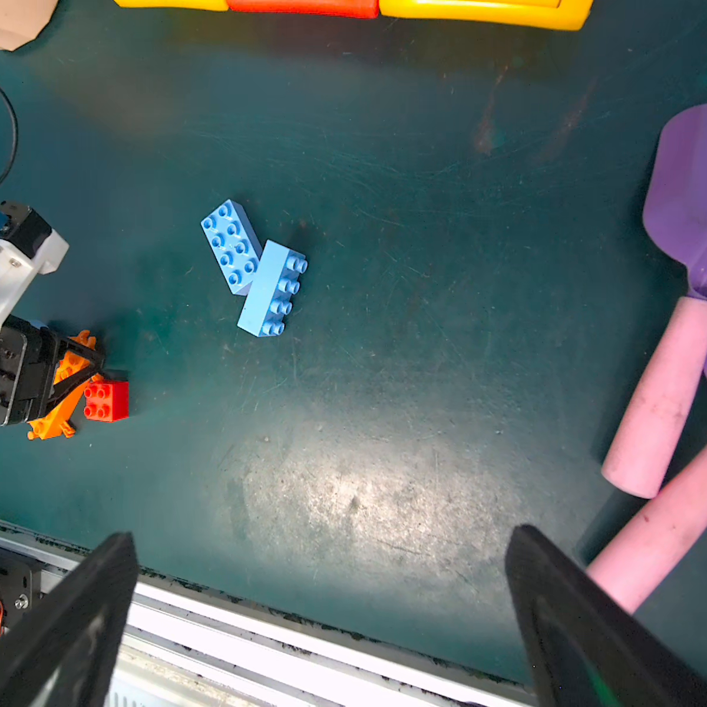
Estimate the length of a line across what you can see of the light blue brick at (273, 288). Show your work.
Actual span ≈ 6.2 cm
Edges: (257, 335), (288, 249)
Span in the image = √((288 − 257)² + (335 − 249)²) = 91 px
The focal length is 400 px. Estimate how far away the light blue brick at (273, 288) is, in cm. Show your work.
Depth = focal length × actual span / span in the image = 400 × 6.2 / 91 = 27.3 cm
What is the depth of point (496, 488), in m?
0.26
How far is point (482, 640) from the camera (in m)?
0.26
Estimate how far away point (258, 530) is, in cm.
32.2
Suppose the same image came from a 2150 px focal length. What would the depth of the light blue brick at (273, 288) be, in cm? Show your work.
Depth = focal length × actual span / span in the image = 2150 × 6.2 / 91 = 146.5 cm
